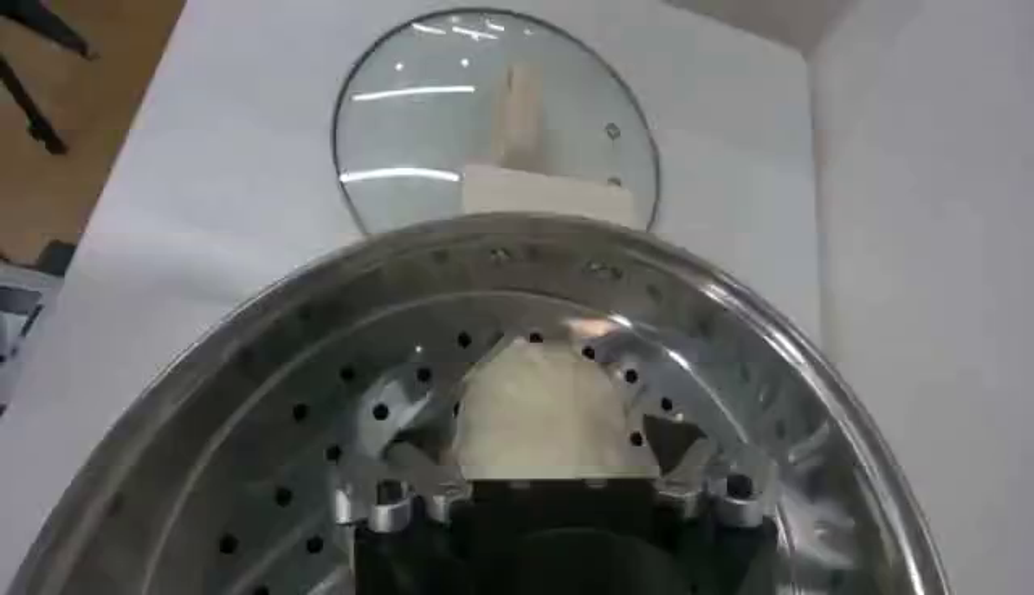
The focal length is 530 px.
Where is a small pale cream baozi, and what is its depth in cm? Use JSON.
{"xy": [542, 413], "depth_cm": 19.8}
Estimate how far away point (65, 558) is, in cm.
13.3
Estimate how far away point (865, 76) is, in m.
0.510
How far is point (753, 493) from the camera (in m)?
0.127
